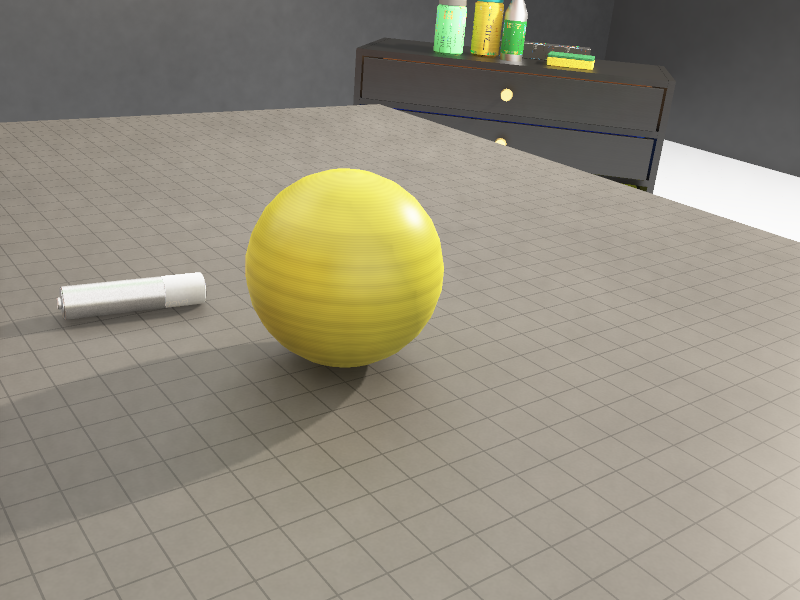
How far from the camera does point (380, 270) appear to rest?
21.1 centimetres

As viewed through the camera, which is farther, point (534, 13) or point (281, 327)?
point (534, 13)

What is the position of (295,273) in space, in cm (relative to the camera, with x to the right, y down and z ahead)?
(-2.7, -0.7, 21.2)

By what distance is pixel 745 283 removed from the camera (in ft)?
1.10

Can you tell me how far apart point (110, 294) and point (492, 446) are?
0.13 metres

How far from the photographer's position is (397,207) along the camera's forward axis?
0.720ft

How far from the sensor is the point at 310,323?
0.706 ft

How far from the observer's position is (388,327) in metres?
0.22

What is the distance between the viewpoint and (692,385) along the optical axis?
9.81 inches

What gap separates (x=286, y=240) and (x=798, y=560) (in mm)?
141

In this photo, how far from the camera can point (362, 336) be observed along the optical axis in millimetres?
217

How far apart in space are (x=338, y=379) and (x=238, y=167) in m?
0.24

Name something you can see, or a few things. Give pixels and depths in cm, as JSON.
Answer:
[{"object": "battery", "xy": [131, 295], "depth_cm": 26.0}]

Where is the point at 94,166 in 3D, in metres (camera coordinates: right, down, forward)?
(-0.156, -0.068, 0.421)

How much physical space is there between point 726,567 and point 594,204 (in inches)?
10.93

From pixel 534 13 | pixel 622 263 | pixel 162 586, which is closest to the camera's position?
pixel 162 586

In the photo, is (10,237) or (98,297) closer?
(98,297)

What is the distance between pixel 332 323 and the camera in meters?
0.21
